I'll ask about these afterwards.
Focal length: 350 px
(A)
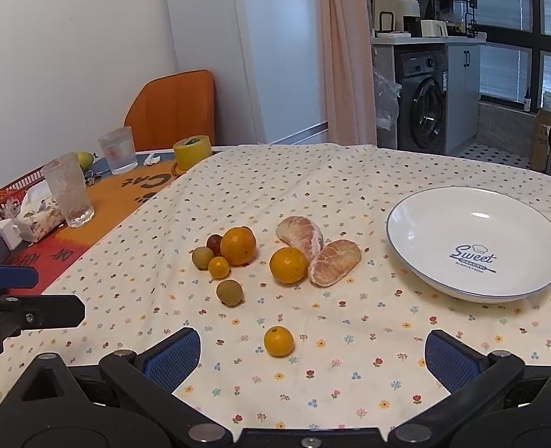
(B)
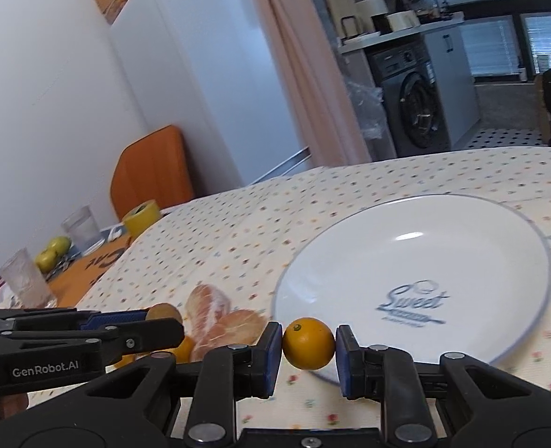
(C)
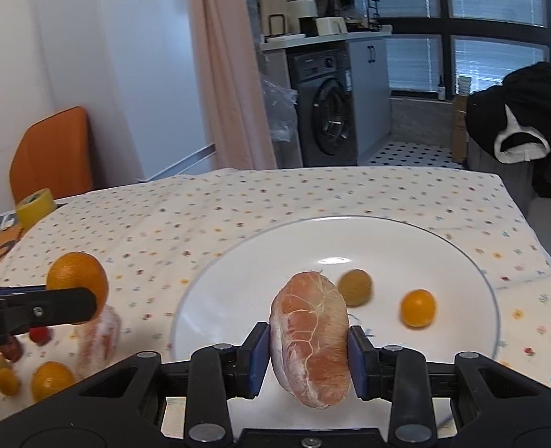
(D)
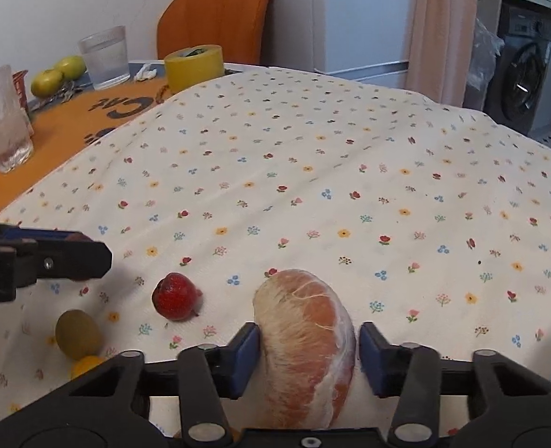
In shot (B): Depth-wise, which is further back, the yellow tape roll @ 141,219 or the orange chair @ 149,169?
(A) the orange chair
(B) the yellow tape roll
(A) the orange chair
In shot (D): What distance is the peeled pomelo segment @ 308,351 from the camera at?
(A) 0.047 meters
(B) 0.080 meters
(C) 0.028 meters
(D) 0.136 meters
(D) 0.136 meters
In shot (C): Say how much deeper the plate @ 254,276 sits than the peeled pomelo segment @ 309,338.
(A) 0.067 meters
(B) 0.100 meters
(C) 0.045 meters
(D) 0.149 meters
(D) 0.149 meters
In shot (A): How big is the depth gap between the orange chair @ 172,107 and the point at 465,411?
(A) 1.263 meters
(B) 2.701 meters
(A) 1.263 meters
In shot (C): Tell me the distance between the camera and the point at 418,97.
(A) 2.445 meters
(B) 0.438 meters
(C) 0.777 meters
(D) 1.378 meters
(A) 2.445 meters
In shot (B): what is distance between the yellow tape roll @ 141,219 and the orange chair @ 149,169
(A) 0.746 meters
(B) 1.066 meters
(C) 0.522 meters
(A) 0.746 meters
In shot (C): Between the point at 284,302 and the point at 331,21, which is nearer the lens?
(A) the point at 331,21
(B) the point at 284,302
(B) the point at 284,302
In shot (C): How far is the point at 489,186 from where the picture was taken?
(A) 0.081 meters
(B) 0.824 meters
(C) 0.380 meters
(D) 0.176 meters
(C) 0.380 meters
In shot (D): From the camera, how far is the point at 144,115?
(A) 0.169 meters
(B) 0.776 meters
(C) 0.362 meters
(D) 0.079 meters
(C) 0.362 meters
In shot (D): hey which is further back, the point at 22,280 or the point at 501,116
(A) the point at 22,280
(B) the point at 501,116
(B) the point at 501,116
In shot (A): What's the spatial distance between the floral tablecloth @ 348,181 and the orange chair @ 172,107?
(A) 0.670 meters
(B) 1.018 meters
(B) 1.018 meters
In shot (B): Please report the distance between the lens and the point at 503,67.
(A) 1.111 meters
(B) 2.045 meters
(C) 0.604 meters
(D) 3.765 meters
(B) 2.045 meters
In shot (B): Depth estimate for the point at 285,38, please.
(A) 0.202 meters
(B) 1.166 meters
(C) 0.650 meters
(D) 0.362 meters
(B) 1.166 meters
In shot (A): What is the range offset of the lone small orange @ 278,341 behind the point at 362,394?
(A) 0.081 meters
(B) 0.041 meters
(B) 0.041 meters
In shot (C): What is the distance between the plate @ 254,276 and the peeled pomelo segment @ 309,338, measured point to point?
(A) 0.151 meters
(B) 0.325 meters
(A) 0.151 meters
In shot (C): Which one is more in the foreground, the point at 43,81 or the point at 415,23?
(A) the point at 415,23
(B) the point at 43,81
(B) the point at 43,81
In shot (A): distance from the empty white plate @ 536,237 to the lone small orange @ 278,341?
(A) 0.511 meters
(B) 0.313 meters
(B) 0.313 meters
